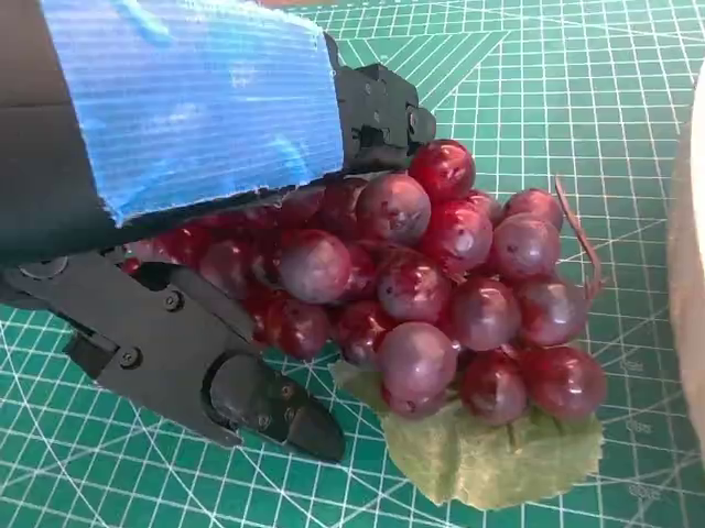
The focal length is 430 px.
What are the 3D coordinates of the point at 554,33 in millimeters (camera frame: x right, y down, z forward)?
(104, -119, 219)

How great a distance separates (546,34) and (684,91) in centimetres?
7.0

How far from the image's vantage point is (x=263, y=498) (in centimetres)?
14.7

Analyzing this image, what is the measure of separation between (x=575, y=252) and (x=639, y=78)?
3.81 inches

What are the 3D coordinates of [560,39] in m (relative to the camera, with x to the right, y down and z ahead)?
(0.105, -0.115, 0.215)

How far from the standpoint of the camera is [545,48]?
8.40 inches

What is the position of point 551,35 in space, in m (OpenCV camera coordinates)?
(0.102, -0.118, 0.218)

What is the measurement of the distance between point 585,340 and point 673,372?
0.087 feet

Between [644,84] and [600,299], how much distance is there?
0.110m

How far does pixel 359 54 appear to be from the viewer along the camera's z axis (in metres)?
0.243

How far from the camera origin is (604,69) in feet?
0.655

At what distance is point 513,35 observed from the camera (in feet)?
0.733

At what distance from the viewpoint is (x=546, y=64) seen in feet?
0.682

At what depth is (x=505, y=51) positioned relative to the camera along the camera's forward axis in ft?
0.716

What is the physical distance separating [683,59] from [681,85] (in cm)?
1.7

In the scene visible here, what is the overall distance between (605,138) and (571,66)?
47mm

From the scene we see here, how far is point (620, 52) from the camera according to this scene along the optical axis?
0.204m

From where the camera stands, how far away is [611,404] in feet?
0.452
